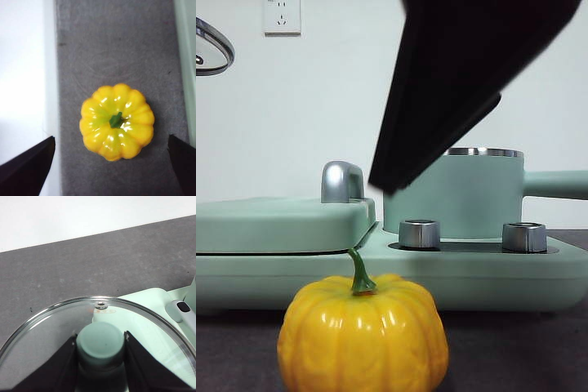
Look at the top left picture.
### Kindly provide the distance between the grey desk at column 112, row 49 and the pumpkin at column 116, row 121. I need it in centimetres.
About 11.3 centimetres, straight-line.

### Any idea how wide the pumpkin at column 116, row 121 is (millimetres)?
That'd be about 74 millimetres.

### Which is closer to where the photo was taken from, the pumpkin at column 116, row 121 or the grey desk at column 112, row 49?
The pumpkin is nearer the lens.

